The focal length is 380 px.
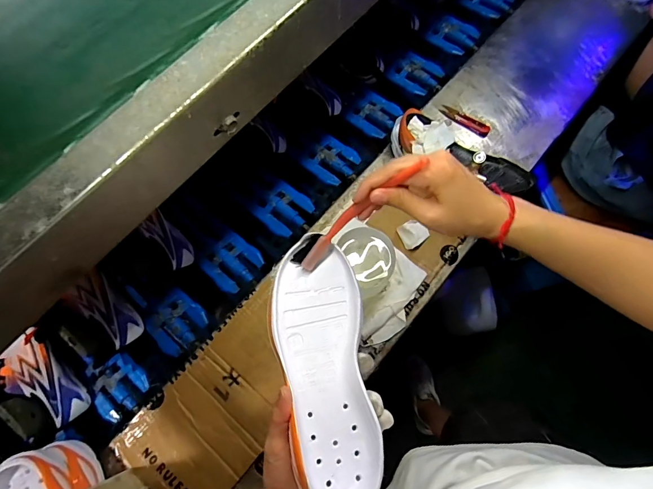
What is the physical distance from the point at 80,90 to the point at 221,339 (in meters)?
0.411

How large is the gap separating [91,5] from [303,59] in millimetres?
197

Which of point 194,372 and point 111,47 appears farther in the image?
point 194,372

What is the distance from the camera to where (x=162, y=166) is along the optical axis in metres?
0.329

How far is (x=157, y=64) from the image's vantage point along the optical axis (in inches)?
12.46

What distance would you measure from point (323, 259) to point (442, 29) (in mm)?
714

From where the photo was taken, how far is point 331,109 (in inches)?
29.82

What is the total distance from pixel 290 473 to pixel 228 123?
32.3 centimetres

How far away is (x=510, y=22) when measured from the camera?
80.7cm

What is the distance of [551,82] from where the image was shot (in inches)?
30.18

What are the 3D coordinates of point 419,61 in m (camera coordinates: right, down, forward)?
(0.203, -0.402, 0.825)

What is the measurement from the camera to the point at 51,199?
275 mm

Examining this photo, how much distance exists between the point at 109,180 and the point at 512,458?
0.451m

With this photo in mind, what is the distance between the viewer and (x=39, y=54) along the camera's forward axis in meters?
0.321

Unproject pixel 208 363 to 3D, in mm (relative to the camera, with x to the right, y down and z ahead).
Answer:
(-186, 188, 594)

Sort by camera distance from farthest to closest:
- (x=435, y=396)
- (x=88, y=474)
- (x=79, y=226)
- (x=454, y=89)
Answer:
(x=435, y=396), (x=454, y=89), (x=88, y=474), (x=79, y=226)

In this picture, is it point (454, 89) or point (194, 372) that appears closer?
point (194, 372)

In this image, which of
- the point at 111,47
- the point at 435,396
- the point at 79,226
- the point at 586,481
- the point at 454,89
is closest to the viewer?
the point at 586,481

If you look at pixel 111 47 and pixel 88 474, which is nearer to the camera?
pixel 111 47

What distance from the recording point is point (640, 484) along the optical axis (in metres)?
0.199

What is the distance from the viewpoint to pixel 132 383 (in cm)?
63.2

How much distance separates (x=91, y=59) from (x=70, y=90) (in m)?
0.036

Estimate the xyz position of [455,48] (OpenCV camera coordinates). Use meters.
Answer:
(0.284, -0.431, 0.827)
